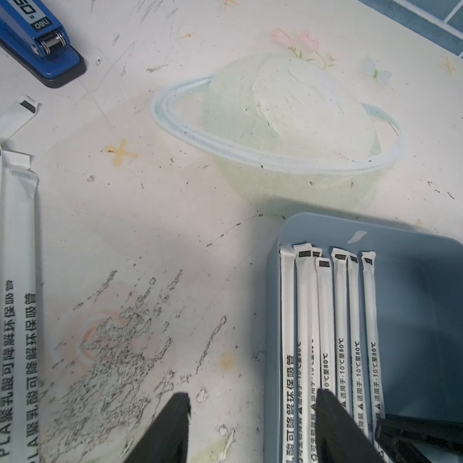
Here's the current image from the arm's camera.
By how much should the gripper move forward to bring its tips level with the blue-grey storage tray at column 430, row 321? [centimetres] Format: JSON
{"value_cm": 12.4}

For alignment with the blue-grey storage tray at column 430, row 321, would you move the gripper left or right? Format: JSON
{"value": "right"}

